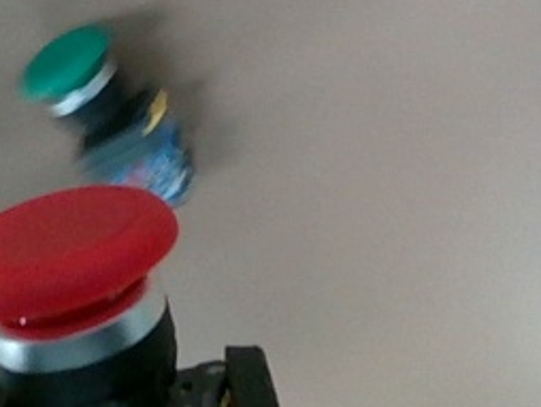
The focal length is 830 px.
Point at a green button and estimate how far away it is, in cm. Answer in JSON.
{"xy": [71, 60], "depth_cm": 32.3}
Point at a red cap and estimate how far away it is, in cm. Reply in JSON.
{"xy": [56, 263], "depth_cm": 12.3}
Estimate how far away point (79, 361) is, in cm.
12.3
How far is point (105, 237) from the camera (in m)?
0.13
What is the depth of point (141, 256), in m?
0.12
